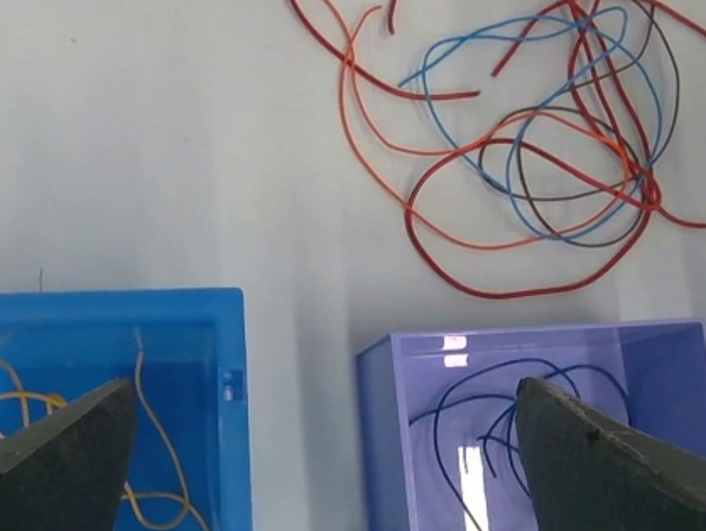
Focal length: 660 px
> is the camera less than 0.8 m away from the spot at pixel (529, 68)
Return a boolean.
True
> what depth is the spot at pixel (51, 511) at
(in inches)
4.0 in
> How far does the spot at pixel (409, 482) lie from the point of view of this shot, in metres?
0.281 m
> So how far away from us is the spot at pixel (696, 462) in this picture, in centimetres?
9.5 cm
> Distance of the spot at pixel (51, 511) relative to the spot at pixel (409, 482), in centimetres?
20.2 cm
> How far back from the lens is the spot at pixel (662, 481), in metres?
0.086 m
